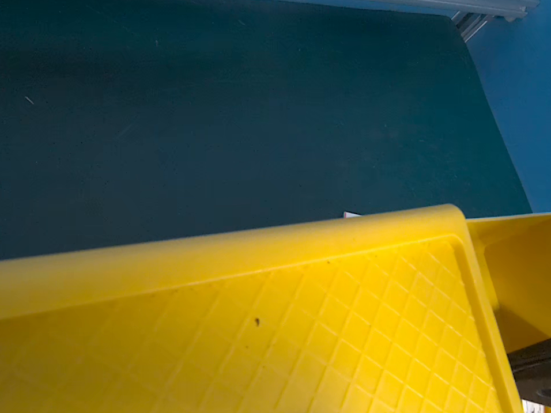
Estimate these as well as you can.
### How far is the spot at (x=461, y=96) from me, looking through this camera? No need to be exact. Spell it out.
Fifty-five centimetres.

### The spot at (x=238, y=301) is how far from the camera? No need to be exact. Spell it out.
Eleven centimetres.

### How much distance lies between the spot at (x=365, y=245) and the spot at (x=406, y=165), point to point? No need to be exact. Spell it out.
Thirty-six centimetres.

### Compare the depth of the spot at (x=406, y=165) and the spot at (x=369, y=330); which is closer to the camera?
The spot at (x=369, y=330).

### What's the depth of the spot at (x=365, y=245) in this frame? No need to be exact. Spell it out.
Thirteen centimetres.

### what is distance of the spot at (x=310, y=304) to the camera
No need to be exact. Spell it out.
Twelve centimetres.

